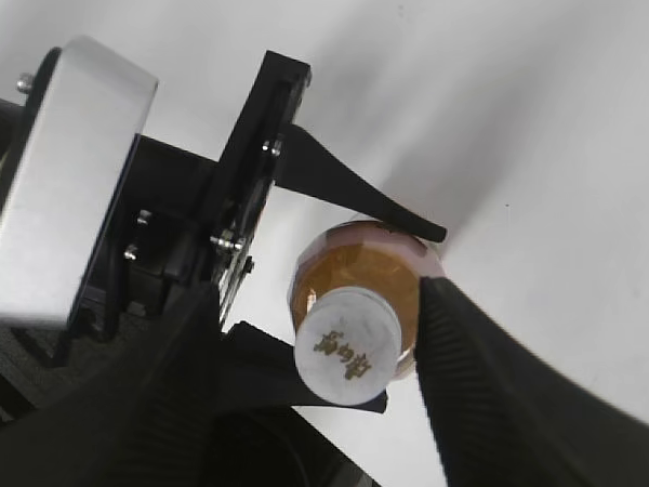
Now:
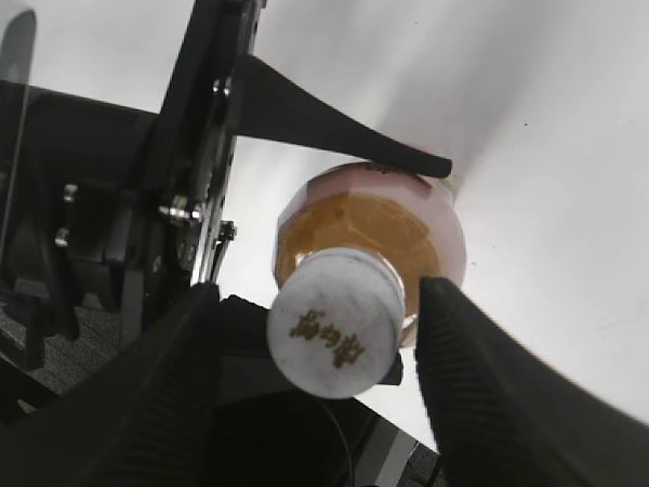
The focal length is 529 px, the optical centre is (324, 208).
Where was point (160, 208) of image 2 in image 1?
[211, 238]
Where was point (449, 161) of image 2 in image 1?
[444, 229]
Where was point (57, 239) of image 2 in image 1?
[127, 253]
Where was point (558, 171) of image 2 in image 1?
[533, 250]
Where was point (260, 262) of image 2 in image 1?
[256, 299]
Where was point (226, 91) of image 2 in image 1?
[274, 151]
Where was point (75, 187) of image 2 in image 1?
[148, 213]
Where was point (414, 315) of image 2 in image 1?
[406, 350]
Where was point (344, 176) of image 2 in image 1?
[358, 230]
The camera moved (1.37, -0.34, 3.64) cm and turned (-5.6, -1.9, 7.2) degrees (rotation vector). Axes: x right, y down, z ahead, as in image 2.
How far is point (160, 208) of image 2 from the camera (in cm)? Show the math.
In image 1: (211, 238)
Lens distortion: small
With the camera's turn undone = (211, 238) rotated by (5.6, 1.9, -7.2) degrees = (231, 199)
Parallax in x = 231 − 160 = 71 px
Pixels from centre = 231 − 324 = -93 px
Depth = (focal length × move right − pixels from centre × move ahead) ÷ parallax = (529 × 1.37 − (-93) × 3.64) ÷ 71 = (724.73 − (-338.52)) ÷ 71 = 1063.25 ÷ 71 = 15.0 cm
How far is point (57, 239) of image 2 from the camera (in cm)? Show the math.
In image 1: (127, 253)
Lens distortion: small
With the camera's turn undone = (127, 253) rotated by (5.6, 1.9, -7.2) degrees = (152, 224)
Parallax in x = 152 − 57 = 95 px
Pixels from centre = 152 − 324 = -172 px
Depth = (focal length × move right − pixels from centre × move ahead) ÷ parallax = (529 × 1.37 − (-172) × 3.64) ÷ 95 = (724.73 − (-626.08)) ÷ 95 = 1350.81 ÷ 95 = 14.2 cm
